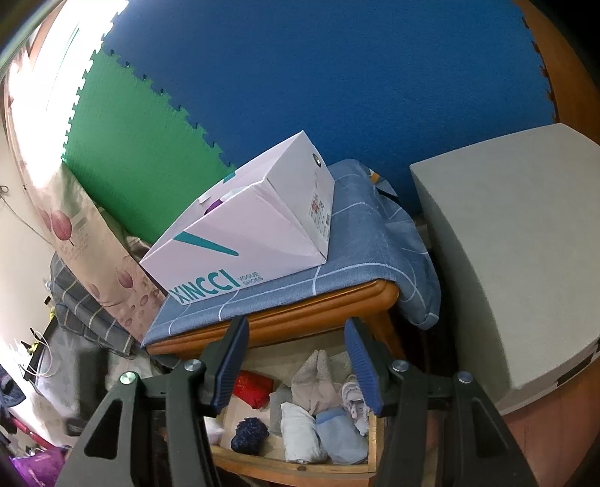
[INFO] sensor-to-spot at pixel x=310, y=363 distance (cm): 36
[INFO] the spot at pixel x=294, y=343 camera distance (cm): 48
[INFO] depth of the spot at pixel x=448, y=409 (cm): 6
